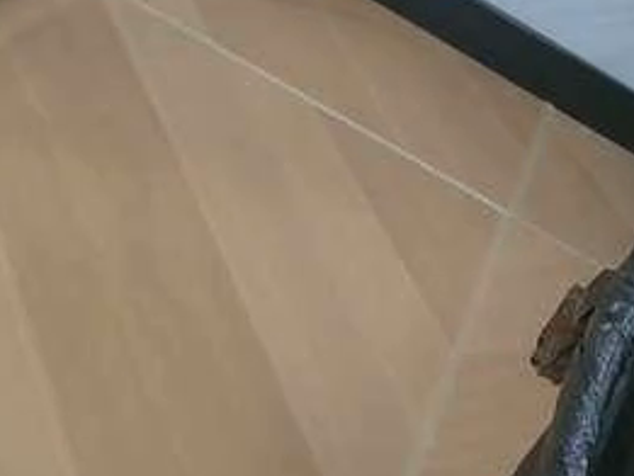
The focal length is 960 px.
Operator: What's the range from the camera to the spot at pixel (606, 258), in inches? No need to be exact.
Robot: 33 in
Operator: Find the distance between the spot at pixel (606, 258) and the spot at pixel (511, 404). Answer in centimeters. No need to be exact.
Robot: 24 cm
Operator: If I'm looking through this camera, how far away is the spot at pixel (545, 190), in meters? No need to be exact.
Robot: 0.90 m
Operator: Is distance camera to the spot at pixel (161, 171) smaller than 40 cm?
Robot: no
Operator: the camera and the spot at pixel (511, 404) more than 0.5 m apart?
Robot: yes
